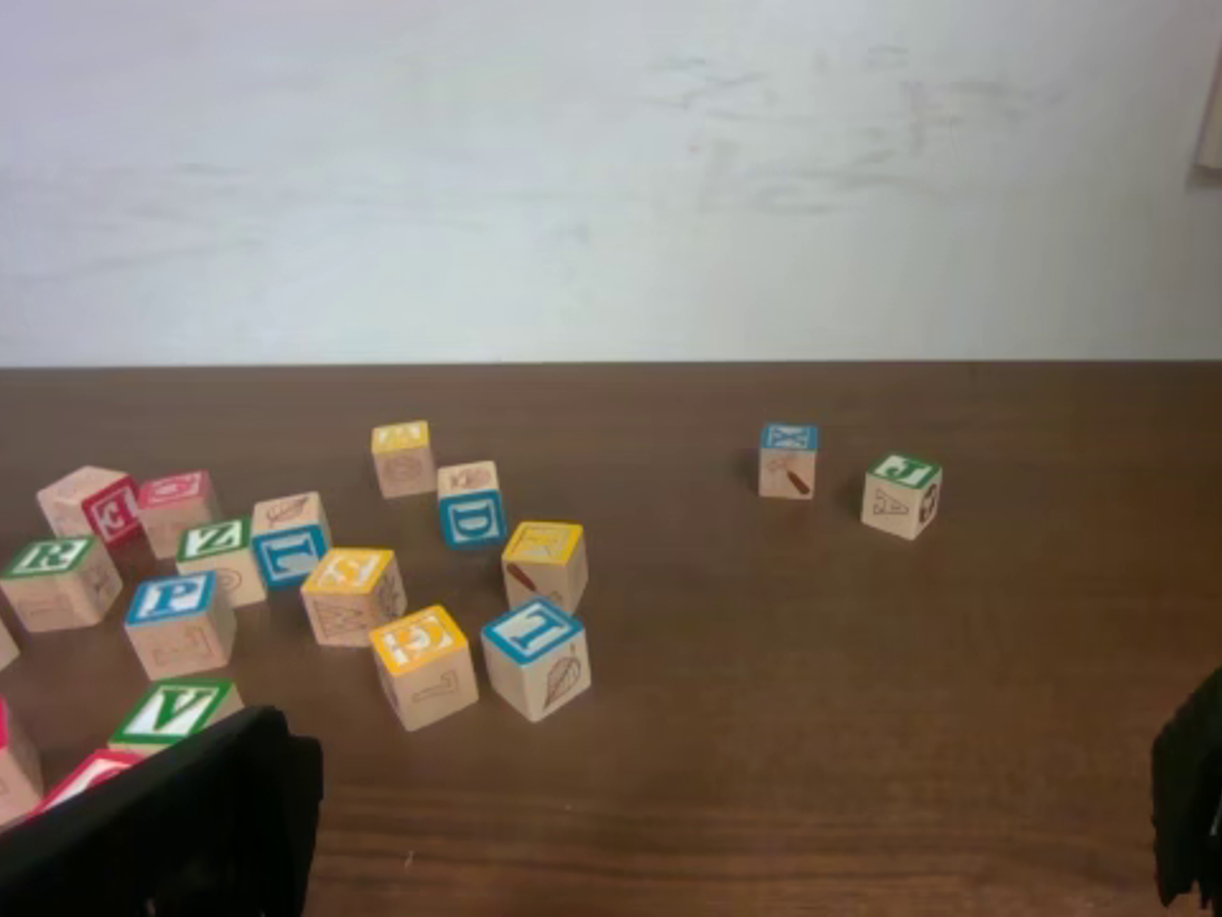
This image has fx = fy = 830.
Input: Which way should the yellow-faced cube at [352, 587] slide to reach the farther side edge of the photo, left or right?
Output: right
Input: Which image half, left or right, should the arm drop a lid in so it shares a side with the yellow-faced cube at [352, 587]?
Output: left
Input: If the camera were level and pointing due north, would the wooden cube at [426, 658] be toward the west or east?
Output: west
